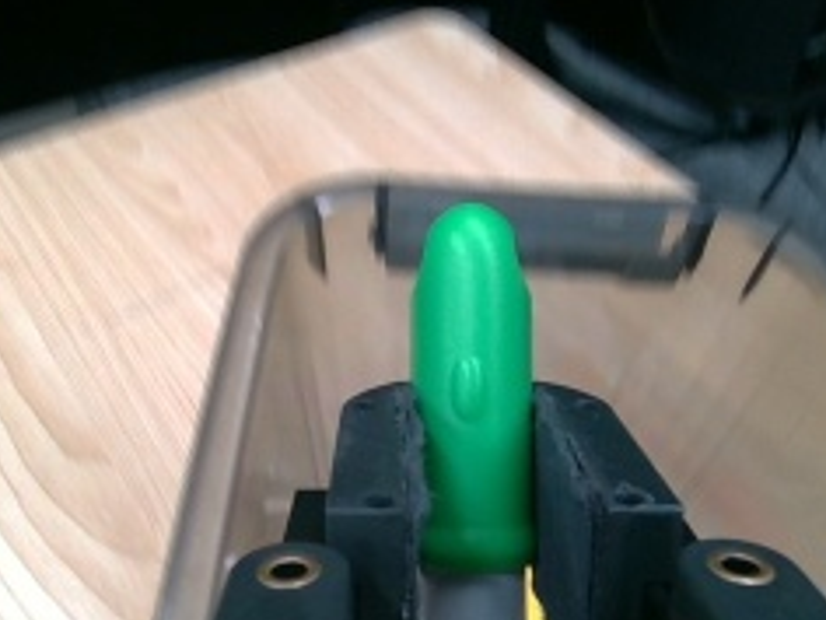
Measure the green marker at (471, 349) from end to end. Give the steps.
Physical size ≈ 5.3 cm
Opposite edges: (470, 204), (475, 572)
Apparent size = √((475 − 470)² + (572 − 204)²) = 368 px
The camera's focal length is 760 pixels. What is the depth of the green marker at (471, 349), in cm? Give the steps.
Distance = focal length × physical size ÷ apparent size = 760 × 5.3 ÷ 368 = 10.9 cm
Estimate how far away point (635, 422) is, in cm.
27.6
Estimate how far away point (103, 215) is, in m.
0.390
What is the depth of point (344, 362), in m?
0.253
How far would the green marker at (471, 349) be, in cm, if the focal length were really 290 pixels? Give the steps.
Distance = focal length × physical size ÷ apparent size = 290 × 5.3 ÷ 368 = 4.2 cm
